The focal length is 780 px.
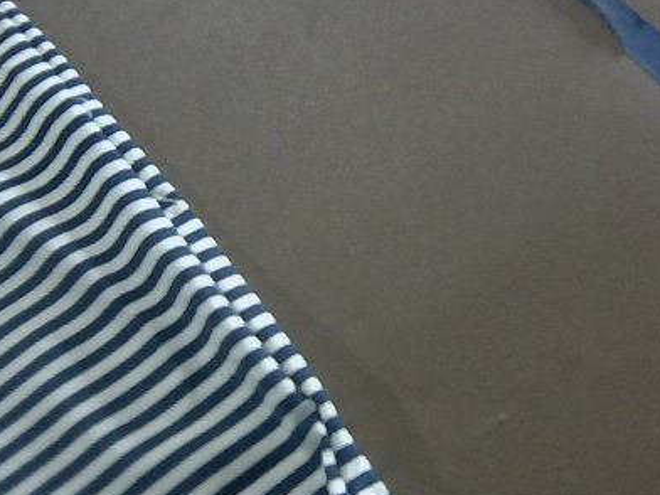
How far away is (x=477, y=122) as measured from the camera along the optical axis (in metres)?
0.19

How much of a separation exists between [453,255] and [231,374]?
0.186 ft

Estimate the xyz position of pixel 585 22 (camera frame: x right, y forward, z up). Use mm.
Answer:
(65, 191, 57)

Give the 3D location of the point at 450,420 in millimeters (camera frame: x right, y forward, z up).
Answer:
(26, 170, -37)

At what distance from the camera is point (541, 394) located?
0.549ft

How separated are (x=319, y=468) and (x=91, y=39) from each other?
13.2 cm

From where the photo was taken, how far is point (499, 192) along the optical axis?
18.2 centimetres

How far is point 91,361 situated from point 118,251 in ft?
0.09

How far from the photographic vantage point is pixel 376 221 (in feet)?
0.61

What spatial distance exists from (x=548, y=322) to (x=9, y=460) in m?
0.12

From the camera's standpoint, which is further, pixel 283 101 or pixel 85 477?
pixel 283 101

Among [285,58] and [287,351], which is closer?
[287,351]

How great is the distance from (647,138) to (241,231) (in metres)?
0.10

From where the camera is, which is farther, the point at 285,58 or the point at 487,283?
the point at 285,58

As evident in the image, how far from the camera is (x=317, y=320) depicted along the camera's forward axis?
18.2cm

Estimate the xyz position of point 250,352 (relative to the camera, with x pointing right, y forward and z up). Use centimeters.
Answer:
(-1.7, 17.2, -2.3)

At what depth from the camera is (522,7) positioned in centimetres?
19.5

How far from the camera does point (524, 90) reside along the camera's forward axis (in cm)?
18.9

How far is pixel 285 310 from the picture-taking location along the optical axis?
184 mm

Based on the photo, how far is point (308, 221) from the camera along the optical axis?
0.19 meters

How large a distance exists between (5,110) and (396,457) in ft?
0.44
